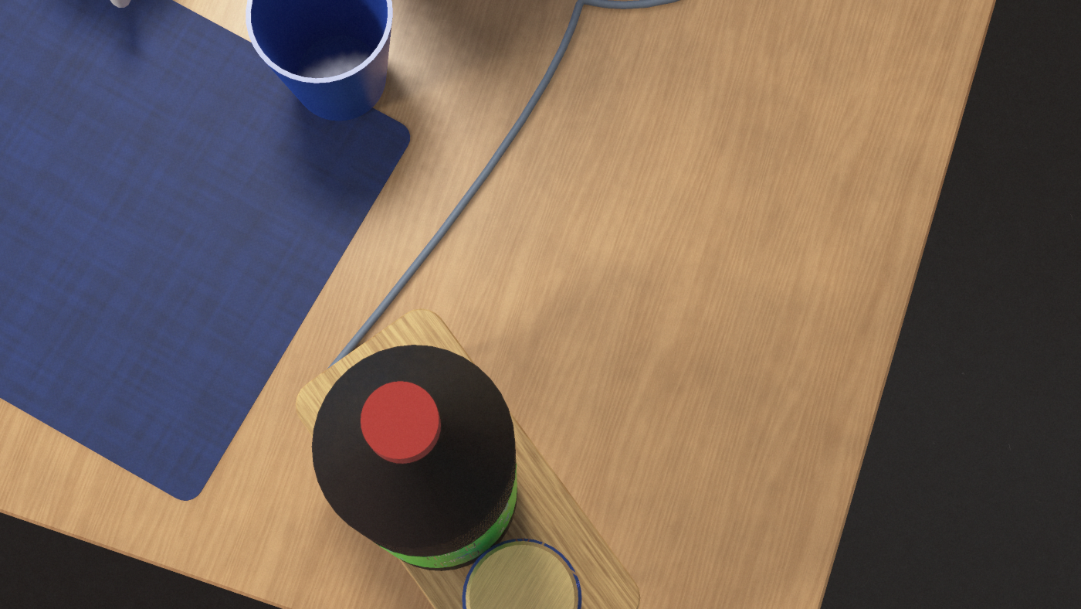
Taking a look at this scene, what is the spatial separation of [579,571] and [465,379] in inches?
10.48

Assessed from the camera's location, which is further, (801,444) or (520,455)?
(801,444)

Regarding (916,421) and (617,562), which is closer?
(617,562)

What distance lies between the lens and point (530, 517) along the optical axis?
2.977 feet

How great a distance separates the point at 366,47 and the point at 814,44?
11.88 inches

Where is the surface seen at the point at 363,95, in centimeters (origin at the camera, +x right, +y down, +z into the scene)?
(-11.3, -13.3, 100.2)

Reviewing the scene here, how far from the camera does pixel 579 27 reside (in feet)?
3.493

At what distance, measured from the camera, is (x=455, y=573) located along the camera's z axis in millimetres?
900

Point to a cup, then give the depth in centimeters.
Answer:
(325, 50), 105.4 centimeters

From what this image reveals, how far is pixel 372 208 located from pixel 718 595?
0.334 metres

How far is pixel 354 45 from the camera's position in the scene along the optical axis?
3.461ft

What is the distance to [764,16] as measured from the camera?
3.503ft

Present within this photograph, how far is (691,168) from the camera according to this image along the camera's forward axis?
1045mm

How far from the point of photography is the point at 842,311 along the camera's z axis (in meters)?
1.026

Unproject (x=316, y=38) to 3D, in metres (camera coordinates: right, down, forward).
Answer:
(-0.149, -0.177, 1.051)

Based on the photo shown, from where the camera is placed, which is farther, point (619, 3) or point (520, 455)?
point (619, 3)

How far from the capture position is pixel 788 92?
1.057 metres

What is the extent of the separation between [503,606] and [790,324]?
32.0 cm
